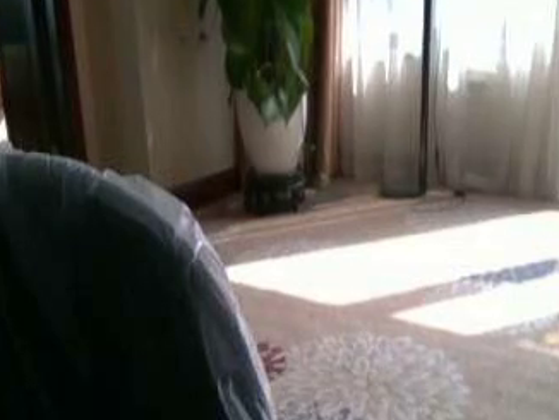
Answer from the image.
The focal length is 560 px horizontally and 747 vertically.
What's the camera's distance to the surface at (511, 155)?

approx. 2.50 metres

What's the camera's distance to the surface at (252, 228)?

approx. 2.34 metres

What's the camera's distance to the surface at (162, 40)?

approx. 2.61 metres

